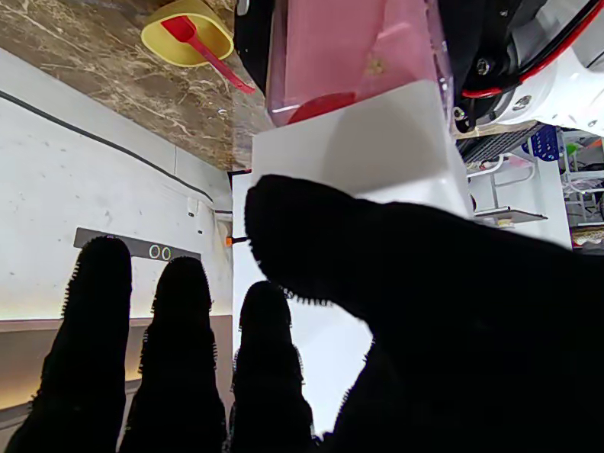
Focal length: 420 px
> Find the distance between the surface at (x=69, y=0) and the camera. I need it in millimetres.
422 mm
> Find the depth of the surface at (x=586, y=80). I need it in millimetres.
261 mm
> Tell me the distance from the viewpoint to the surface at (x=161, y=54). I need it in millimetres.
468 mm
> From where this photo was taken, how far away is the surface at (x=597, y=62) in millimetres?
259 mm
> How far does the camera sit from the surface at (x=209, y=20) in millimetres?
427 mm
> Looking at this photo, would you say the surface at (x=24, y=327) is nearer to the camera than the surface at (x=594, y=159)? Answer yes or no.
yes
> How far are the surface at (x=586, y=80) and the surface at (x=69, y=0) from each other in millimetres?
480 mm
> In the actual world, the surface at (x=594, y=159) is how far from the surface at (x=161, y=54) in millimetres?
3167 mm
